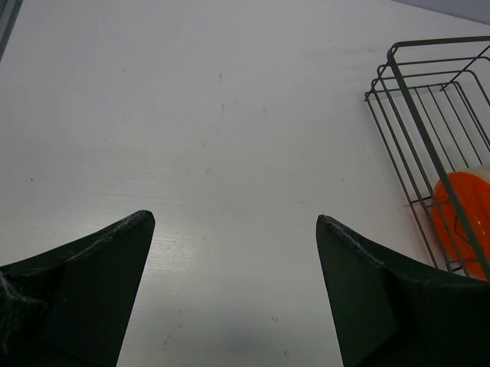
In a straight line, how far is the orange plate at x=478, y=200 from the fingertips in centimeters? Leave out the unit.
35.8
